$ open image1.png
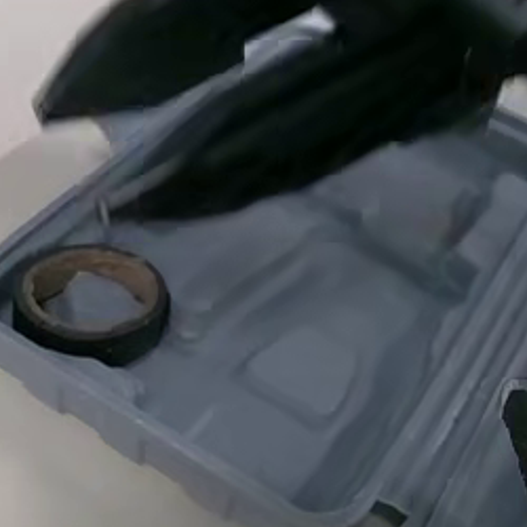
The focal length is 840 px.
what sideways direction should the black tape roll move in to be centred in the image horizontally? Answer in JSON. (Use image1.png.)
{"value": "right"}
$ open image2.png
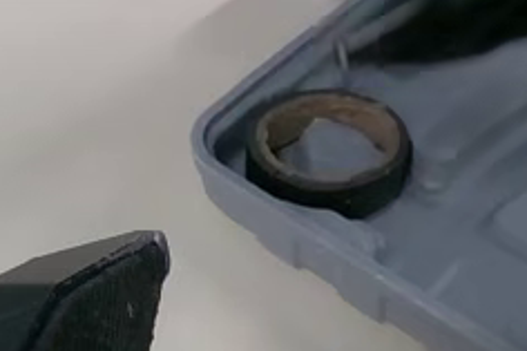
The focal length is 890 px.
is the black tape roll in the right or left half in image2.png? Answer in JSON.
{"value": "right"}
